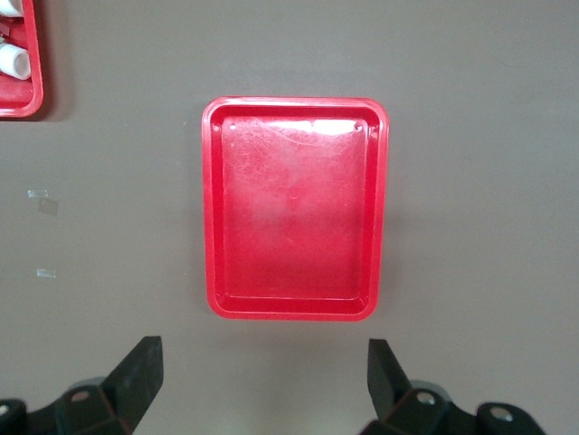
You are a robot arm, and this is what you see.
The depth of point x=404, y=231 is 542 millimetres.
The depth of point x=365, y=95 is 506 millimetres.
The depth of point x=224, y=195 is 538 millimetres.
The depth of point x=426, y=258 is 549 millimetres.
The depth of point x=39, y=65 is 481 millimetres.
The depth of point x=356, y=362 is 585 millimetres.
